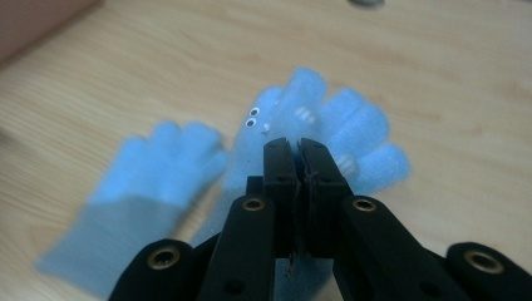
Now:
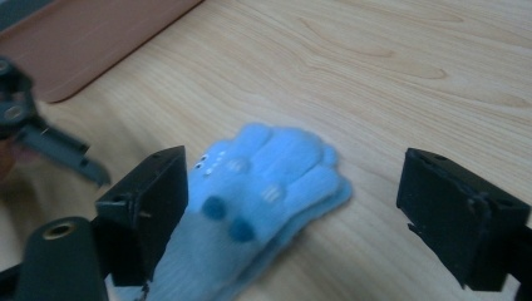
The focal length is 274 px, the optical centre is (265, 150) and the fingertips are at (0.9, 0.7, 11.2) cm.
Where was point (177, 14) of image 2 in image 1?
[51, 26]
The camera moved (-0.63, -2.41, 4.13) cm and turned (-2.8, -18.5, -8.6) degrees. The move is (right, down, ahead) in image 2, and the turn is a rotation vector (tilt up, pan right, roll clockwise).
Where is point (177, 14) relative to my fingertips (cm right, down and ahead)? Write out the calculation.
In image 1: (51, 26)
Lens distortion: small
Corrected for the turn = (51, 26) rotated by (2.8, 18.5, 8.6) degrees = (182, 10)
Disparity in x = 182 - 177 = 5 px, too small to triangulate
Depth ~ 29.9 cm
Right of the camera ~ -9.7 cm
Down from the camera ~ -15.0 cm
Offset = (right, down, depth) - fingertips = (-9.7, -15.0, 29.9) - (0.9, 0.7, 11.2) = (-10.6, -15.7, 18.7) cm
Would closing now pinch that exact spot? no
